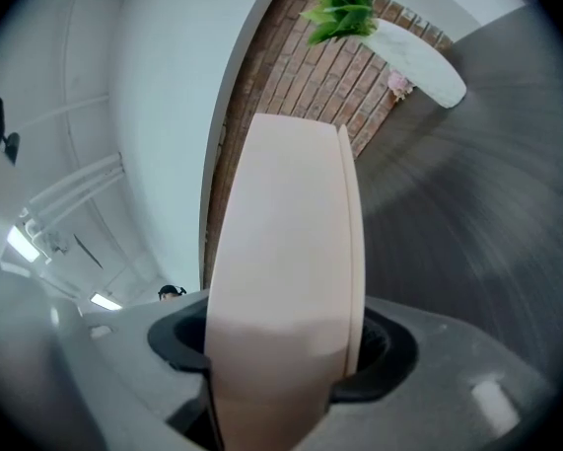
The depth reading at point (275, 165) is 90 mm.
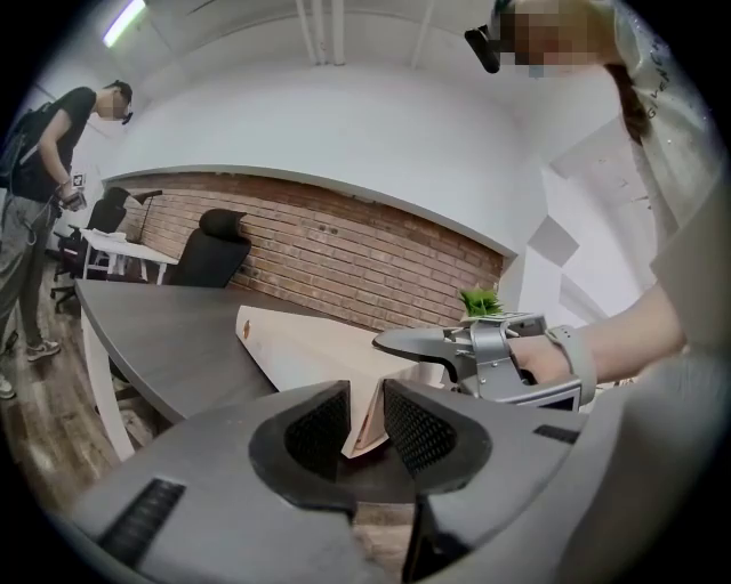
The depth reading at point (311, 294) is 911 mm.
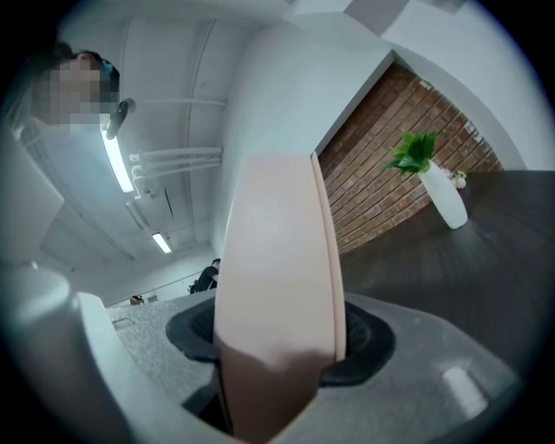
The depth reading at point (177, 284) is 3634 mm.
